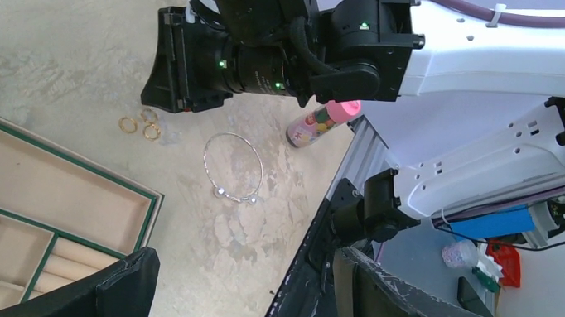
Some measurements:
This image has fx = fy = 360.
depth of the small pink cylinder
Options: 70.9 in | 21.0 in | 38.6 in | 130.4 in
21.0 in
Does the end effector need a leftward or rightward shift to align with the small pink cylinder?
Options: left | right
right
